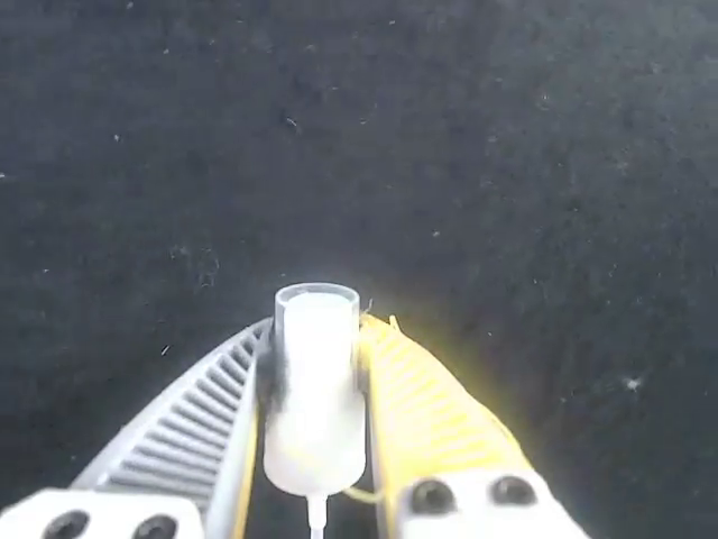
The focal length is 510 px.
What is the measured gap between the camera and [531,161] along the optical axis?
17.1cm

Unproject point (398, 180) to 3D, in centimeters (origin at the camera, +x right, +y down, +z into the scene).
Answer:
(1.7, -2.6, 16.3)

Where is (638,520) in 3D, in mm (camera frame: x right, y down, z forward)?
(121, 107, 211)

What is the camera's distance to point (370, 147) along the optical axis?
0.159 metres

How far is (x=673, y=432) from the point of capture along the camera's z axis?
0.206 meters

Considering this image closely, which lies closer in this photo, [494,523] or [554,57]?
[494,523]

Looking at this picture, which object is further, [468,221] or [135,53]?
[468,221]

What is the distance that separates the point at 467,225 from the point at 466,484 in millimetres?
106

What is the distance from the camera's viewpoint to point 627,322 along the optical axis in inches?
7.53

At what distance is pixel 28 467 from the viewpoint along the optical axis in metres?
0.154

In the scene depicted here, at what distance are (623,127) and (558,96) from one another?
0.090 feet

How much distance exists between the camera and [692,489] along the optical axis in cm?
21.5

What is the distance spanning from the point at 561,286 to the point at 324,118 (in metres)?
0.102

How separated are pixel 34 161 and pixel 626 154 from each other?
0.187 metres

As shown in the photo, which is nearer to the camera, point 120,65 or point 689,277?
point 120,65

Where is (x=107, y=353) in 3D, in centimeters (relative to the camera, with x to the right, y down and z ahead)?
(-7.1, 2.7, 15.2)

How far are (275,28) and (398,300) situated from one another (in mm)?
91

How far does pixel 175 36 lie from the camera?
142 millimetres

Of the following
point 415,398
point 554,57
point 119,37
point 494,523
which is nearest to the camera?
point 494,523

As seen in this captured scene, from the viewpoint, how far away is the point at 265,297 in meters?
0.160

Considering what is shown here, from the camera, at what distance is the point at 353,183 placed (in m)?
0.160

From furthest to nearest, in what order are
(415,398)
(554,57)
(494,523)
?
(554,57) → (415,398) → (494,523)

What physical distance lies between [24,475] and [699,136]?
0.251 metres
